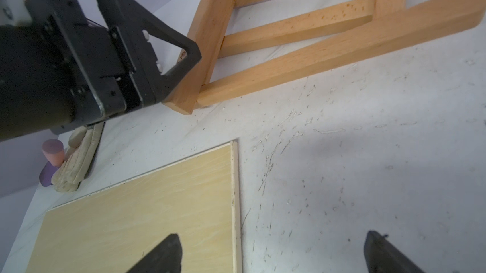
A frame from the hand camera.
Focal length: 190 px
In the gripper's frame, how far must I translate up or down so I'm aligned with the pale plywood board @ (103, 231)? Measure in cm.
14.1 centimeters down.
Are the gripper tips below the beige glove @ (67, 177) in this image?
Yes.
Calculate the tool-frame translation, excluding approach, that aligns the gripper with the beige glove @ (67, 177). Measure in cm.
35.4 centimeters to the left, 12.4 centimeters down.
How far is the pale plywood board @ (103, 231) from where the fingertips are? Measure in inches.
About 11.5 inches.
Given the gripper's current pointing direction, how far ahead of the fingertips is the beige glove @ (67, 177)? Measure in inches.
About 7.9 inches.
